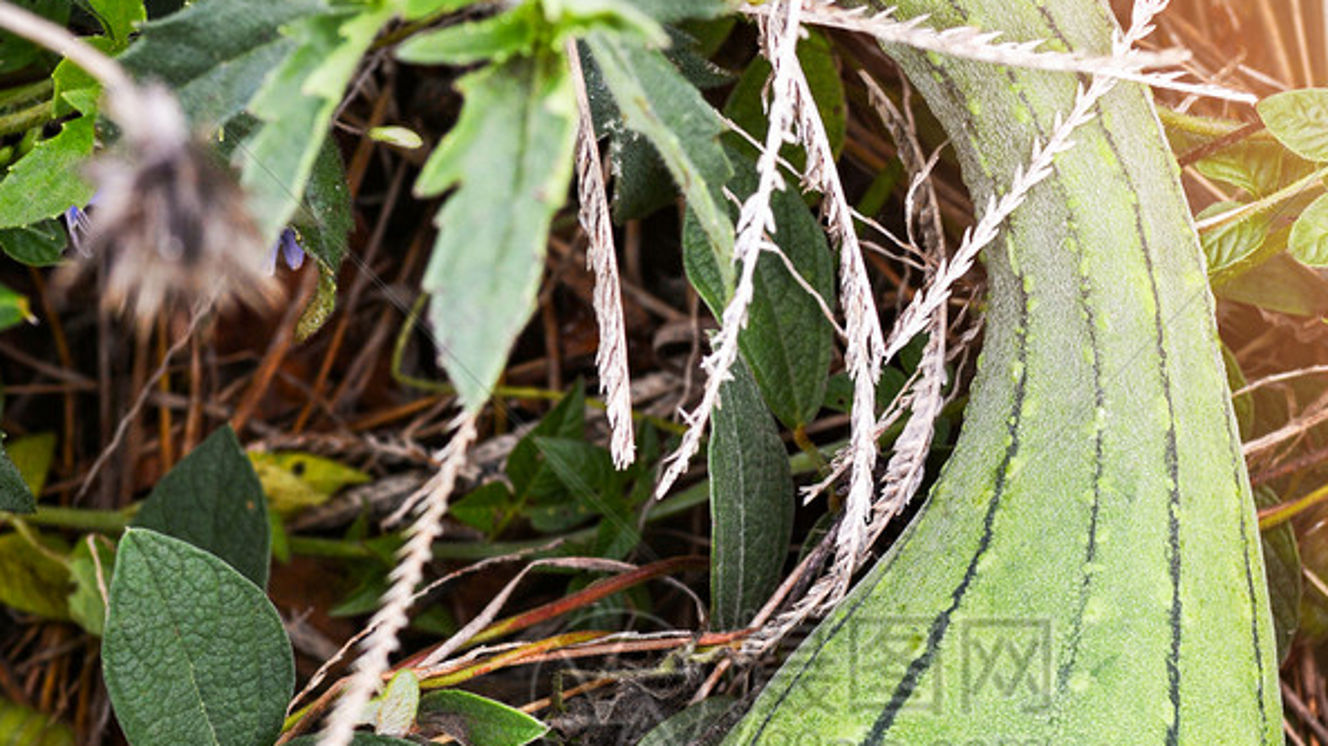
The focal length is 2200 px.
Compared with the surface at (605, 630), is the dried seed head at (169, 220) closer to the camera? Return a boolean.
True
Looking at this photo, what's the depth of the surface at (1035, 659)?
Approx. 0.380 metres.
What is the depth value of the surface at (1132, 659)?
Approx. 0.378 metres.
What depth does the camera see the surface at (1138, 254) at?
Approx. 0.410 metres.
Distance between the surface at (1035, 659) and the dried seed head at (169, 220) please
Approx. 0.175 metres.
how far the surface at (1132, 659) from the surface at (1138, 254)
Approx. 0.083 metres.
